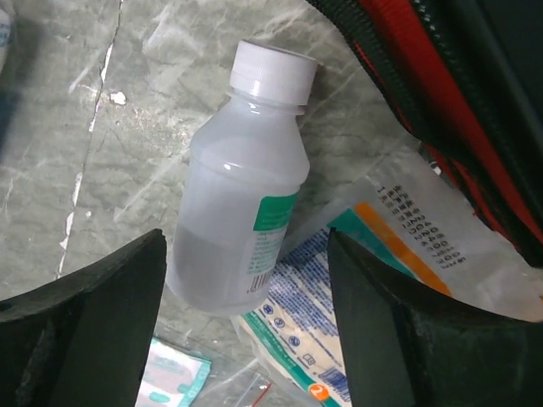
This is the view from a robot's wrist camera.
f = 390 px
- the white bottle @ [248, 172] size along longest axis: 9.9 centimeters
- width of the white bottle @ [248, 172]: 3.9 centimeters
